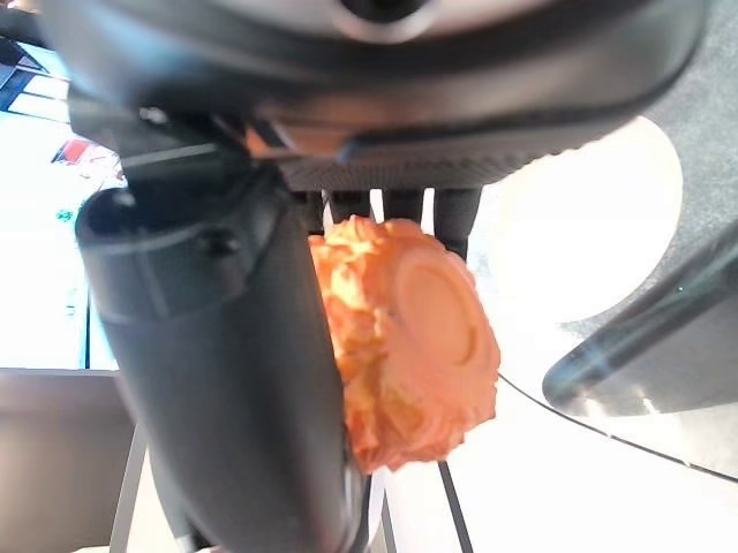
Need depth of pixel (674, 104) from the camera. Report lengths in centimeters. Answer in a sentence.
As far as I can tell, pixel (674, 104) is 22.3 cm from the camera.

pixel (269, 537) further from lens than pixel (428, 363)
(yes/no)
No

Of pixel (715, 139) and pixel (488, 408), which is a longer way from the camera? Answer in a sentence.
Ranking pixel (715, 139) and pixel (488, 408) by depth, the farther comes out as pixel (715, 139).

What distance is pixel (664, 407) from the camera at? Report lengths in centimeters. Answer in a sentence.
From the viewpoint of this photo, pixel (664, 407) is 23.5 cm away.

